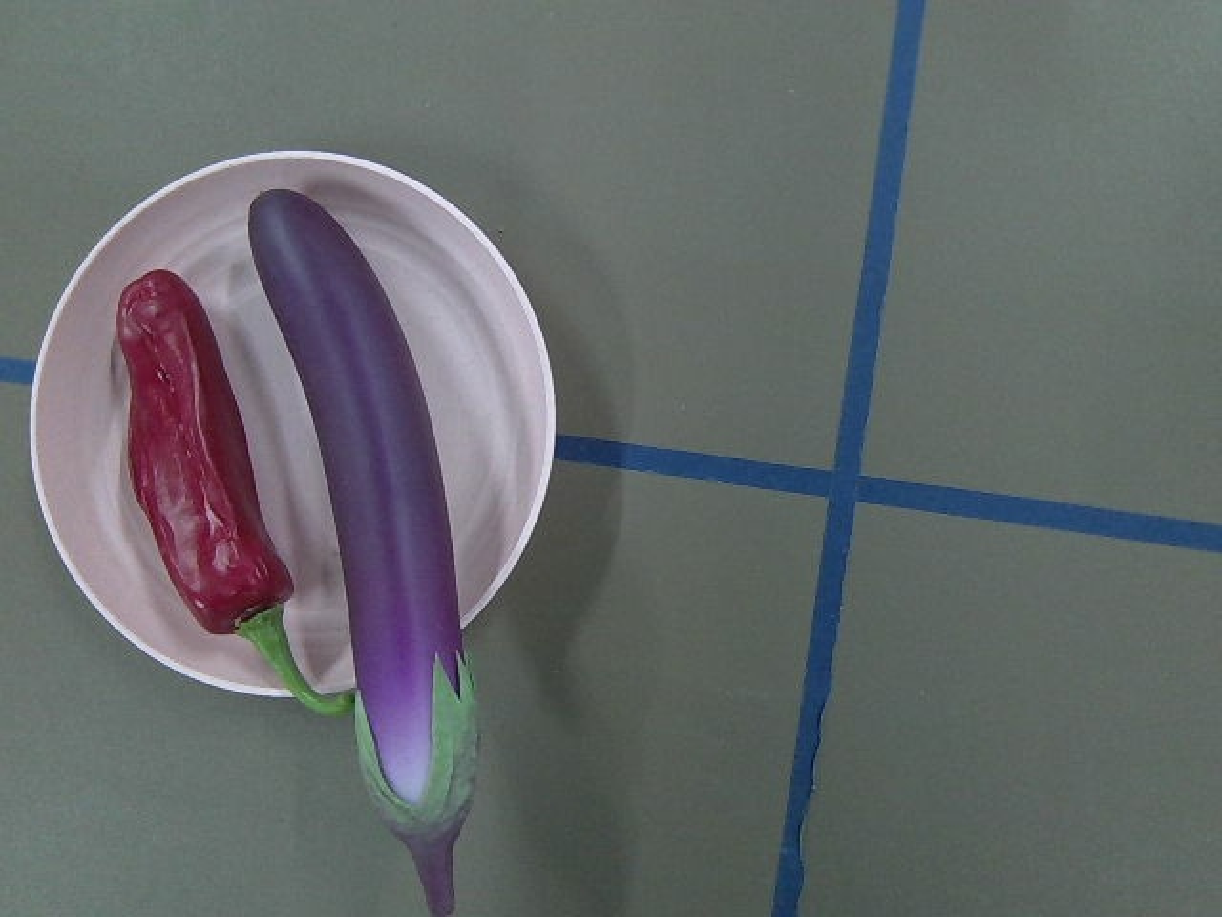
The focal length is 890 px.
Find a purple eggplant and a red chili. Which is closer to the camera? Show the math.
Purple eggplant: pixel (417, 736), depth ≈ 27.6 cm
Red chili: pixel (188, 459), depth ≈ 31.8 cm
Comparison: 27.6 < 31.8
Closer: purple eggplant
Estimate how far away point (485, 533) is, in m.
0.335
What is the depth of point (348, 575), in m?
0.300
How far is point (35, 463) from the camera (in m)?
0.333
